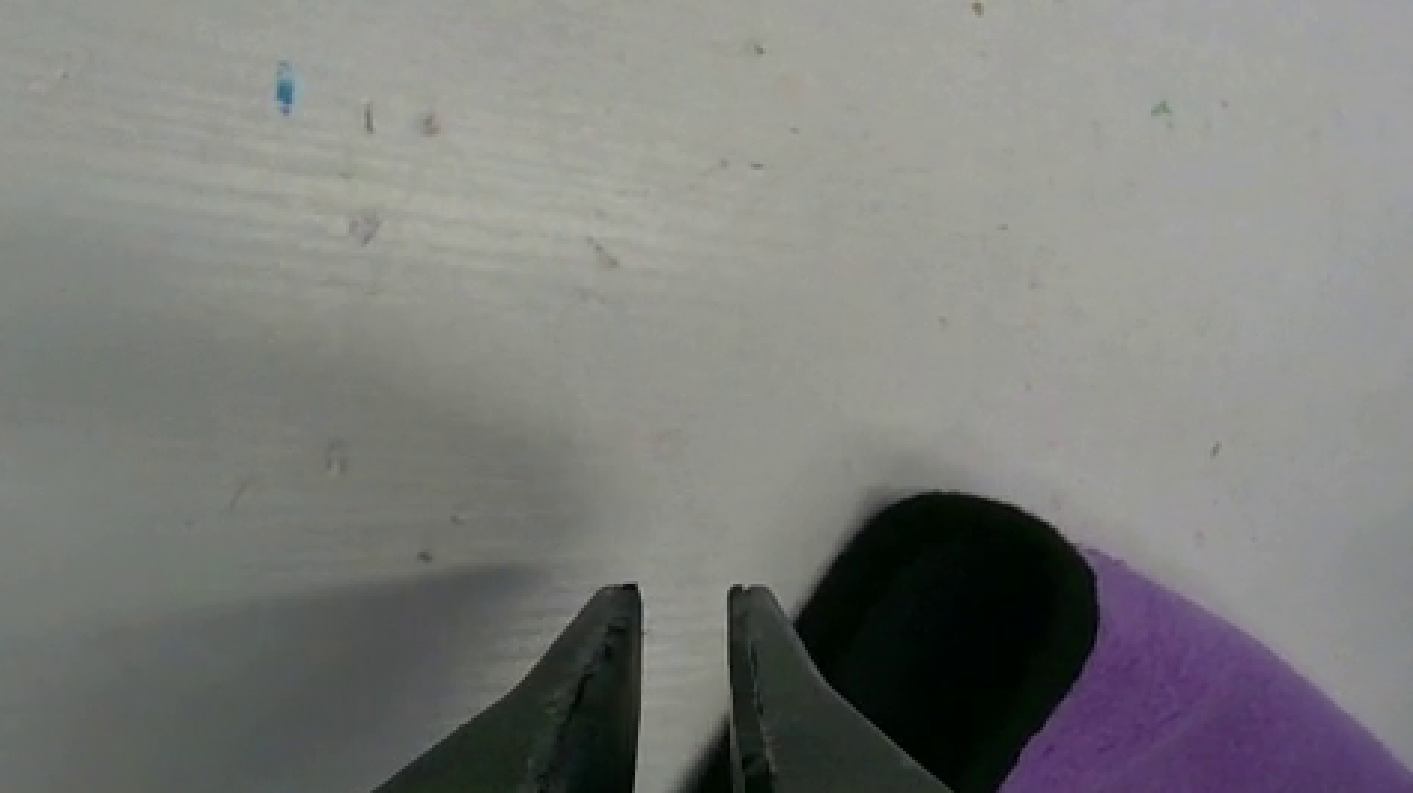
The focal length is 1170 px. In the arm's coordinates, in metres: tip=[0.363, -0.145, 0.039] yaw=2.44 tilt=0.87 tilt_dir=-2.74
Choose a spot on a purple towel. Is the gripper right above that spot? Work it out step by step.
Purple towel: pixel (1187, 737)
Spot straight below the gripper: (602, 560)
Offset right in the picture ≈ 0.129 m
Offset up in the picture ≈ -0.051 m
Picture right, in the arm's axes = (cos(yaw), sin(yaw)) = (cos(2.44), sin(2.44)) = (-0.764, 0.645)
Picture up, in the arm's axes = (-sin(yaw), cos(yaw)) = (-0.645, -0.764)
Move = offset right × picture right + offset up × picture up = 0.129 × (-0.764, 0.645) + (-0.051) × (-0.645, -0.764) = (-0.066, 0.122) m
New position = tip + move = (0.363, -0.145) + (-0.066, 0.122) = (0.297, -0.023) m
Distance to move = √((-0.066)² + 0.122²) = 0.139 m
Lined up (within 0.02 m)? 0.139 ≥ 0.02, so no
